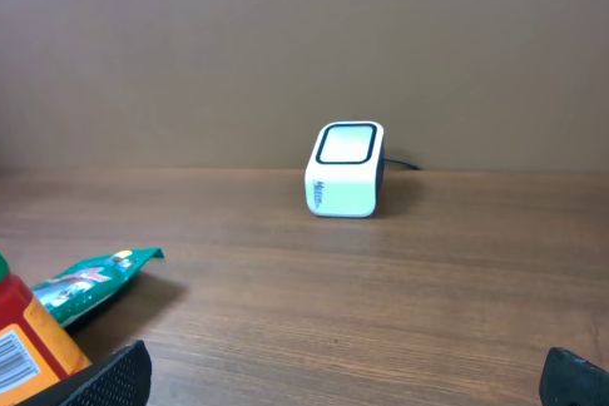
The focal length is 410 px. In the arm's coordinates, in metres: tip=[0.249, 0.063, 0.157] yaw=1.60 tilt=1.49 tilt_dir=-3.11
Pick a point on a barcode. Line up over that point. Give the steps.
Barcode: at (5, 359)
Where the gripper would land: below the picture
Offset right in the picture: about -0.204 m
Offset up in the picture: about 0.094 m
Picture right, in the arm's axes = (cos(yaw), sin(yaw)) = (cos(1.60), sin(1.60)) = (-0.029, 1.000)
Picture up, in the arm's axes = (-sin(yaw), cos(yaw)) = (-1.000, -0.029)
Move = offset right * picture right + offset up * picture up = -0.204 * (-0.029, 1.000) + 0.094 * (-1.000, -0.029) = (-0.088, -0.207) m
Goal = tip + move = (0.249, 0.063) + (-0.088, -0.207) = (0.161, -0.144) m
Distance to move = sqrt((-0.088)^2 + (-0.207)^2) = 0.225 m
Lined up already (within 0.02 m)? 0.225 >= 0.02, so no
